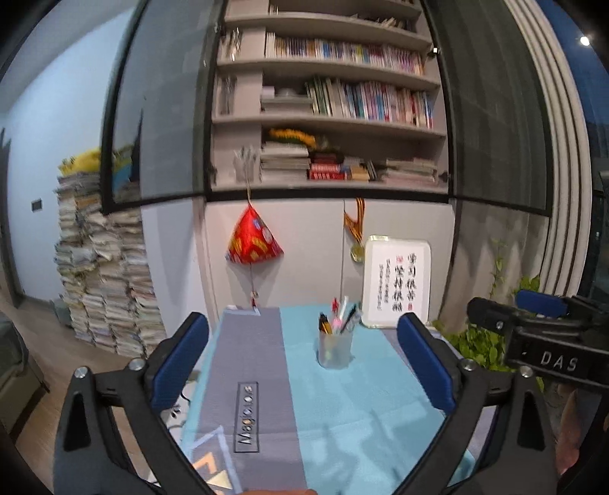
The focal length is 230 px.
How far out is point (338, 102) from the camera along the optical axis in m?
0.872

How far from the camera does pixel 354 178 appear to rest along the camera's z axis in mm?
891

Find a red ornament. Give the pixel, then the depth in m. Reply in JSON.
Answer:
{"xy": [252, 240], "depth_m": 0.705}

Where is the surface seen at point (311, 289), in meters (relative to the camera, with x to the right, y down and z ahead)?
(0.021, 0.163, 0.912)

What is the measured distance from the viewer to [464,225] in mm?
909

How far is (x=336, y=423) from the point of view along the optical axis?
0.983 feet

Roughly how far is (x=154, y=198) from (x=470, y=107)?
1.195 meters

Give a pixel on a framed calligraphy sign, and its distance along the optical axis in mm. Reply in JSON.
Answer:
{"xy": [397, 281], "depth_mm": 583}

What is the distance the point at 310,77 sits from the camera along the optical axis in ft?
2.828

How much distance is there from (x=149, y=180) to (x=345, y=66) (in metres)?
0.865

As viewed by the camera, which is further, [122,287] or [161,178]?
[122,287]

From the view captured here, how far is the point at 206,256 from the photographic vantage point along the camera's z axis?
0.833 meters

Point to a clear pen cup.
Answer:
(335, 349)

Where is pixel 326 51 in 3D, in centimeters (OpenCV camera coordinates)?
(9.7, -92.0, 79.8)

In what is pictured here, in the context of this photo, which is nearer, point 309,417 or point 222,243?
point 309,417

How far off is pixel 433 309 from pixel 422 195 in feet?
1.841

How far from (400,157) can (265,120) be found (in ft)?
2.269

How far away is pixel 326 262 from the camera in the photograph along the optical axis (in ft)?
2.915

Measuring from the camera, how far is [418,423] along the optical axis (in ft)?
0.890

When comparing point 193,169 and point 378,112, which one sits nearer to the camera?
point 193,169
